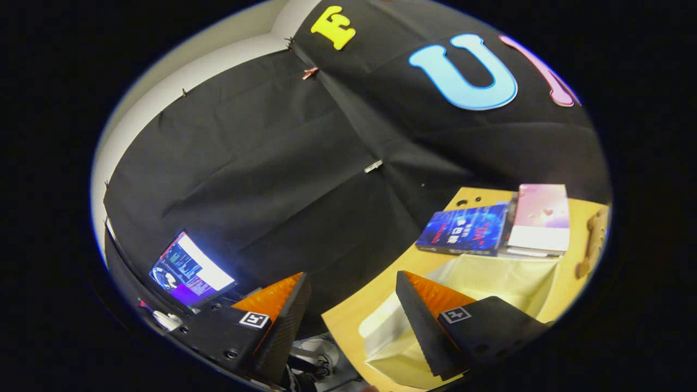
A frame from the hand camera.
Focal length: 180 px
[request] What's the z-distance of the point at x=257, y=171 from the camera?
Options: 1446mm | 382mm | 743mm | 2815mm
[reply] 743mm
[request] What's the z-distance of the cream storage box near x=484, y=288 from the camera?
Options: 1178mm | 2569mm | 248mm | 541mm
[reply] 248mm
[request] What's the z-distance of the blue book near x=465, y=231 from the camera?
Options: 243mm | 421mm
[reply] 421mm
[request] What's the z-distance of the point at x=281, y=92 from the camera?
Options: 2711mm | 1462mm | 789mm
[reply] 789mm
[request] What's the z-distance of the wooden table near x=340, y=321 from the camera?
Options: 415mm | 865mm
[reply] 415mm
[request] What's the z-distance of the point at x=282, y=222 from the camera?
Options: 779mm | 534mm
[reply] 779mm
